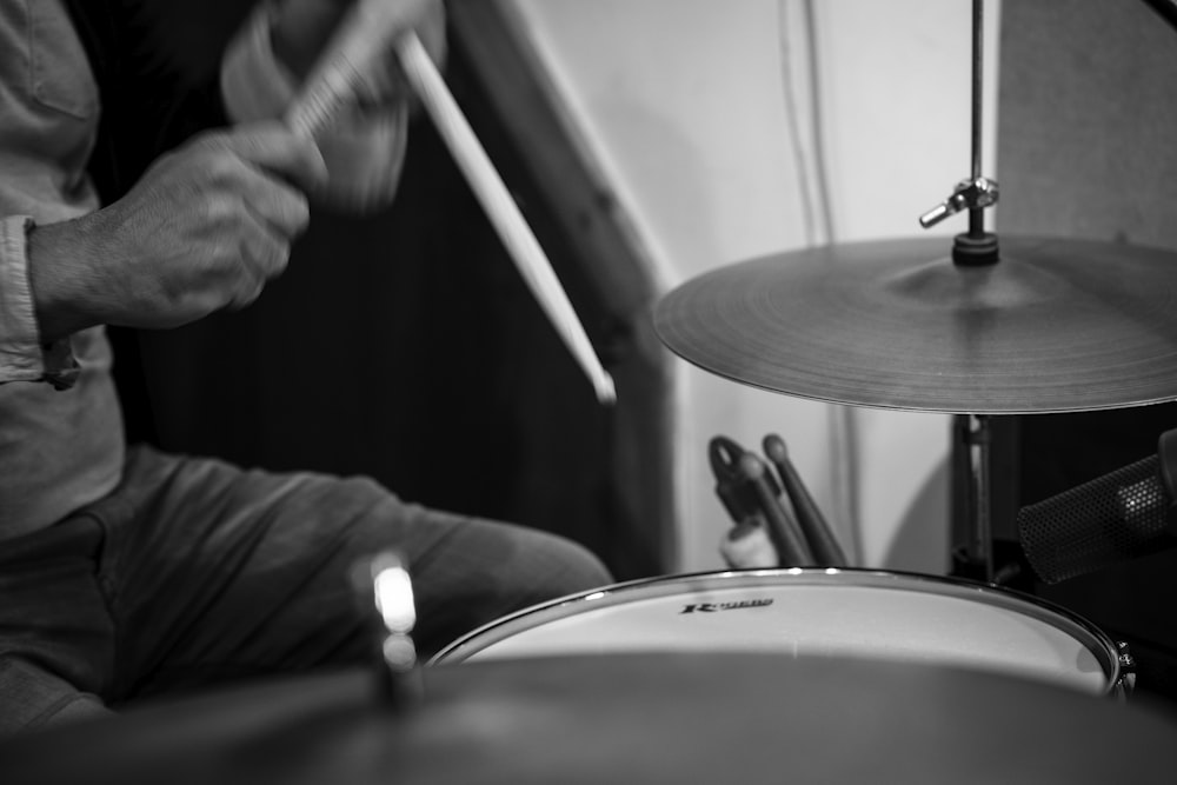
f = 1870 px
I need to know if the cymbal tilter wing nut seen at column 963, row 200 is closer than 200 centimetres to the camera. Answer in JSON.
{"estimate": true}
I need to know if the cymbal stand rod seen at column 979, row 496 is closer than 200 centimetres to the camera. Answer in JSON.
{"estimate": true}
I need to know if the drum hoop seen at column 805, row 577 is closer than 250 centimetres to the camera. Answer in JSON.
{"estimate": true}
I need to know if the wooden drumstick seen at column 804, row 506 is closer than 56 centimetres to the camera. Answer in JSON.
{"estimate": false}
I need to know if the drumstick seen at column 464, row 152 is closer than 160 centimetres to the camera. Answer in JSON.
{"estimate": true}
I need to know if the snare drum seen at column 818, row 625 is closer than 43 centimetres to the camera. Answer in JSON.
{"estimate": false}
